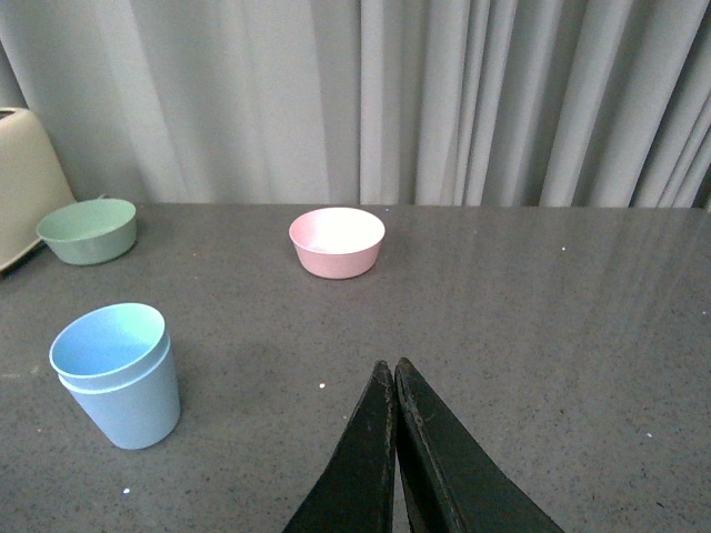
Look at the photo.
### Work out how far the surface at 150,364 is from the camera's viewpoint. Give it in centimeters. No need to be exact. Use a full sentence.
The surface at 150,364 appears at a camera distance of 31 centimeters.

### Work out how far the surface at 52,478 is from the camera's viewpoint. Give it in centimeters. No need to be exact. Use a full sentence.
The surface at 52,478 appears at a camera distance of 33 centimeters.

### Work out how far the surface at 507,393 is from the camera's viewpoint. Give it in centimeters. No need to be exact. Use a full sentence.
The surface at 507,393 appears at a camera distance of 40 centimeters.

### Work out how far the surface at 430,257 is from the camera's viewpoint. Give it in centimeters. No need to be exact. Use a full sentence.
The surface at 430,257 appears at a camera distance of 60 centimeters.

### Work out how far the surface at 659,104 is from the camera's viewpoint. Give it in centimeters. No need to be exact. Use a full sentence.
The surface at 659,104 appears at a camera distance of 61 centimeters.

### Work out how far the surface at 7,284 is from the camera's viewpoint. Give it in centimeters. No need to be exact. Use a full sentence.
The surface at 7,284 appears at a camera distance of 54 centimeters.

